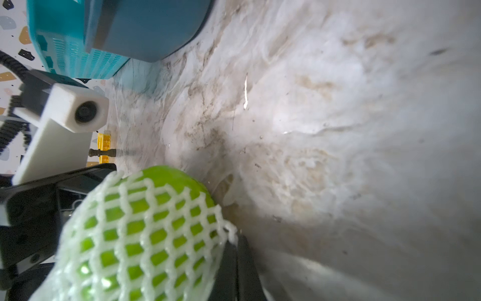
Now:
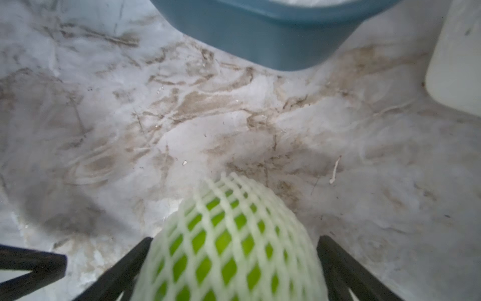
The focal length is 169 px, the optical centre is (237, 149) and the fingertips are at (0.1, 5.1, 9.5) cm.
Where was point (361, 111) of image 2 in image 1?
[254, 12]
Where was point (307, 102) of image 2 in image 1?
[215, 46]
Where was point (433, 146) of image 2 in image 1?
out of view
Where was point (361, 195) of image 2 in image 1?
[275, 103]
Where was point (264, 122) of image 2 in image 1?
[196, 86]
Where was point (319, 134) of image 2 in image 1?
[227, 66]
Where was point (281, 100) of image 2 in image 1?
[201, 60]
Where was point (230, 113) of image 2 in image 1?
[180, 95]
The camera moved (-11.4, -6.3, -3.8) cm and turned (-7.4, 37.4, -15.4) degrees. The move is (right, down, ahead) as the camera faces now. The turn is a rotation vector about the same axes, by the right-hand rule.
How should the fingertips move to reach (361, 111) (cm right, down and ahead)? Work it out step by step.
Same point in image 1: (254, 12)
Lens distortion: small
Corrected for the turn = (254, 12) rotated by (7.4, -37.4, 15.4) degrees = (181, -48)
Shift in x = 181 - 361 = -180 px
Pixels from centre = 181 - 237 = -56 px
Depth = (focal length · move right - pixels from centre · move ahead) / shift = (169 · (-11.4) - (-56) · (-3.8)) / (-180) = (-1926.6 - 212.8) / (-180) = -2139.4 / (-180) = 11.9 cm
Right of the camera ≈ 8.8 cm
Down from the camera ≈ -2.5 cm
Offset = (right, down, depth) - fingertips = (8.8, -2.5, 11.9) - (0.1, 5.1, 9.5) = (8.7, -7.6, 2.4) cm
Would closing now pinch that exact spot? no
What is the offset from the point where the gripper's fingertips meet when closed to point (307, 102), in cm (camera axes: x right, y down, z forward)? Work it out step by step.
Same point in image 1: (215, 46)
Lens distortion: small
Corrected for the turn = (215, 46) rotated by (7.4, -37.4, 15.4) degrees = (113, -51)
Shift in x = 113 - 307 = -194 px
Pixels from centre = 113 - 237 = -124 px
Depth = (focal length · move right - pixels from centre · move ahead) / shift = (169 · (-11.4) - (-124) · (-3.8)) / (-194) = (-1926.6 - 471.2) / (-194) = -2397.8 / (-194) = 12.4 cm
Right of the camera ≈ 5.2 cm
Down from the camera ≈ -3.2 cm
Offset = (right, down, depth) - fingertips = (5.2, -3.2, 12.4) - (0.1, 5.1, 9.5) = (5.1, -8.3, 2.9) cm
Would closing now pinch that exact spot? no
